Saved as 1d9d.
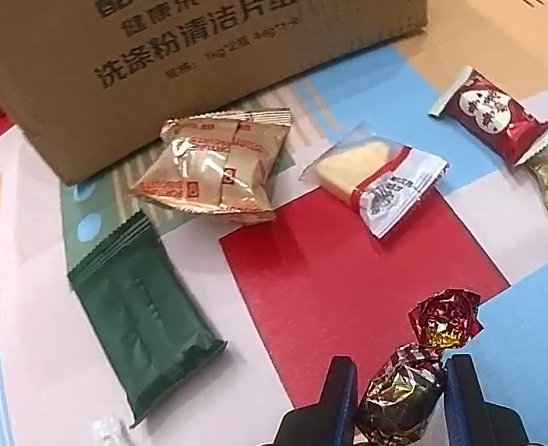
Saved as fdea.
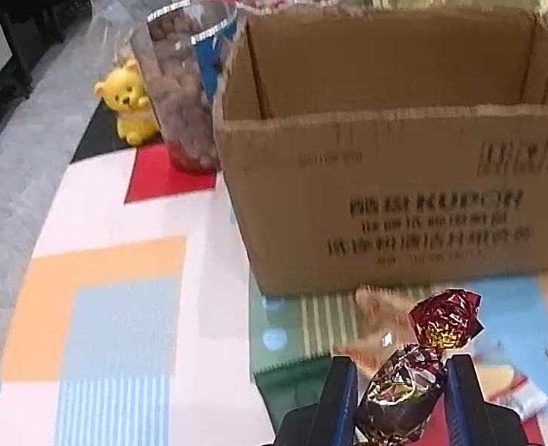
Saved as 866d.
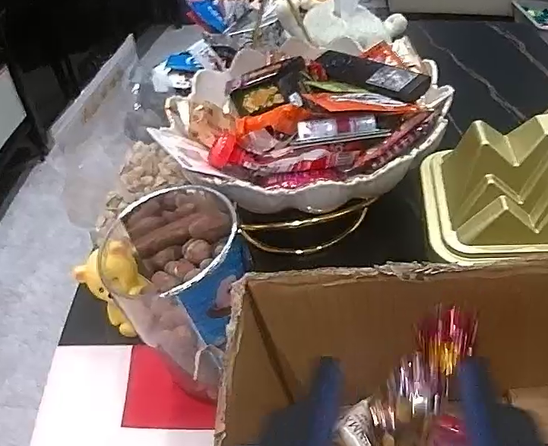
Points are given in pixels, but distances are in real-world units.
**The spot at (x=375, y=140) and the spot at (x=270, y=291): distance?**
20.1 cm

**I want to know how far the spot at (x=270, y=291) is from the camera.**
23.7 cm

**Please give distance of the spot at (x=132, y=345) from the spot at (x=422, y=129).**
32.0 cm

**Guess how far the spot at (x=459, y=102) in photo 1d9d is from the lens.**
20.2 cm

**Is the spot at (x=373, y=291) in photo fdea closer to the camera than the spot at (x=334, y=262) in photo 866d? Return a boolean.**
true

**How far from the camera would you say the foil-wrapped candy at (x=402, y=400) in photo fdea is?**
10.1 cm

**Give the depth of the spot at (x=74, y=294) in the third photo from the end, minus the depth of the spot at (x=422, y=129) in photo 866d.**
-15.5 cm

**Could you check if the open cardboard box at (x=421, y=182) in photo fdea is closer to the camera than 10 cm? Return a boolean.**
false

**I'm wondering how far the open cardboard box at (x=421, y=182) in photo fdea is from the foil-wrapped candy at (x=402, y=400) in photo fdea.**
16.6 cm

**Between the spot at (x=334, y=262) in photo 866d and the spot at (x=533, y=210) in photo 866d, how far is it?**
20.2 cm

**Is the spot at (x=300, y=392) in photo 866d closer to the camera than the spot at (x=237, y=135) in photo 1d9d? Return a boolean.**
false

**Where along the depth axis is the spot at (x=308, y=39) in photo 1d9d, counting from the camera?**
23.7 cm

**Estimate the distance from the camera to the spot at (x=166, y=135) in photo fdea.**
43.3 cm

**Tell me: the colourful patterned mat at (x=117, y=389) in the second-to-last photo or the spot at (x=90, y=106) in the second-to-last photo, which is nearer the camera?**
the colourful patterned mat at (x=117, y=389) in the second-to-last photo

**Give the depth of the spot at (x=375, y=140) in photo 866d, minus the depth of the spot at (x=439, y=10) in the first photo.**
11.6 cm

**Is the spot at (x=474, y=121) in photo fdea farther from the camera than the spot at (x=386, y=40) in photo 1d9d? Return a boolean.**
false

